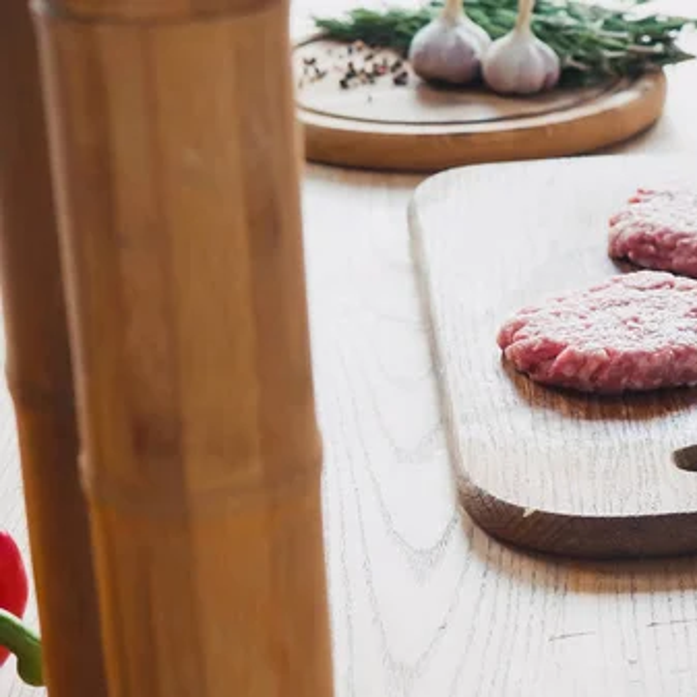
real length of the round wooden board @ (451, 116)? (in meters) About 0.18 m, I think.
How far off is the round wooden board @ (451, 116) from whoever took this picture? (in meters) 1.32 m from the camera.
